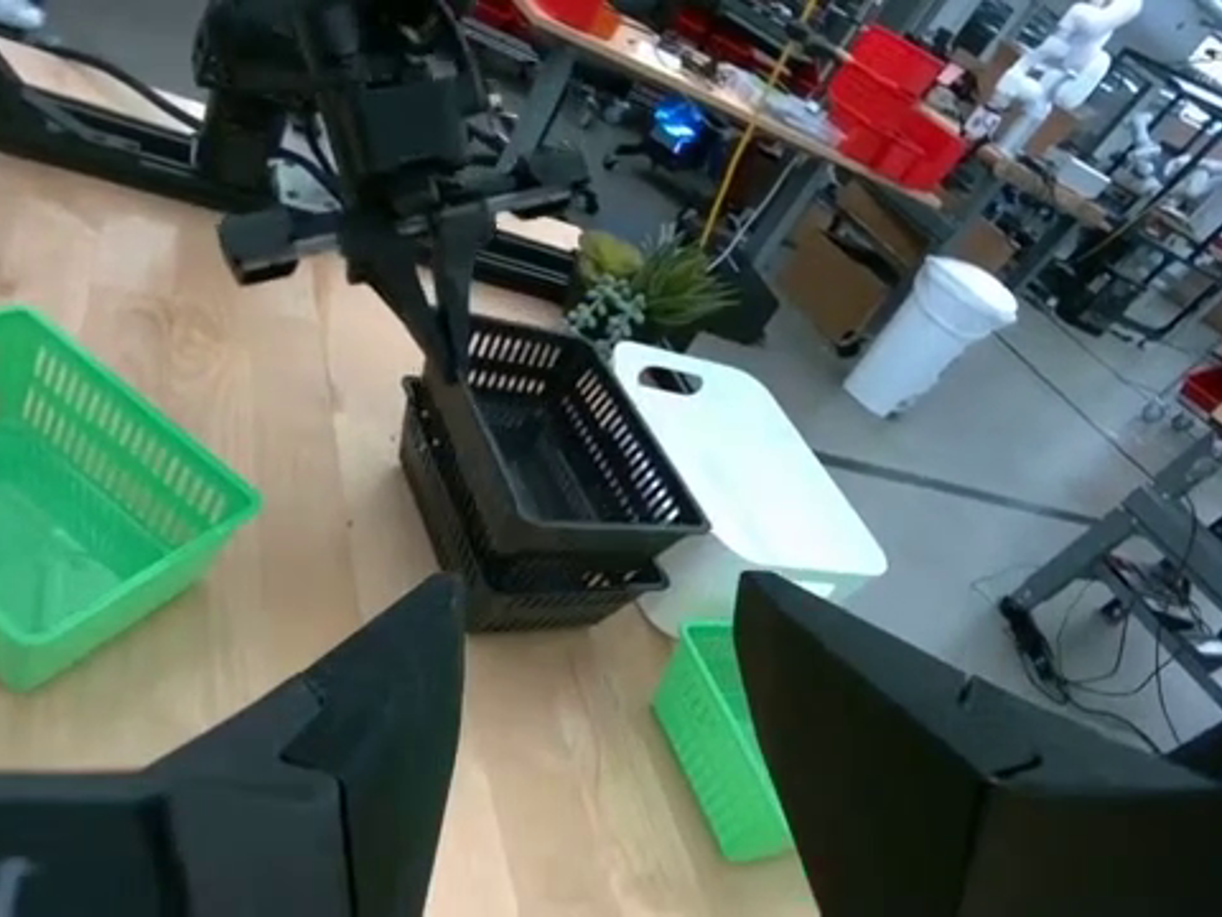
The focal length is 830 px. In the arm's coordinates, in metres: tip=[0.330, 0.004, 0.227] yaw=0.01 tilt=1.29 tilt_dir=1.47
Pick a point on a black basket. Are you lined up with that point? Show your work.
Black basket: pixel (576, 485)
Going straight down, the gripper lands: below the picture
Offset right in the picture ≈ 0.104 m
Offset up in the picture ≈ 0.303 m
Picture right, in the arm's axes = (cos(yaw), sin(yaw)) = (cos(0.01), sin(0.01)) = (1.000, 0.010)
Picture up, in the arm's axes = (-sin(yaw), cos(yaw)) = (-0.010, 1.000)
Move = offset right × picture right + offset up × picture up = 0.104 × (1.000, 0.010) + 0.303 × (-0.010, 1.000) = (0.101, 0.304) m
Goal = tip + move = (0.330, 0.004) + (0.101, 0.304) = (0.431, 0.308) m
Distance to move = √(0.101² + 0.304²) = 0.320 m
Lined up (within 0.02 m)? 0.320 ≥ 0.02, so no
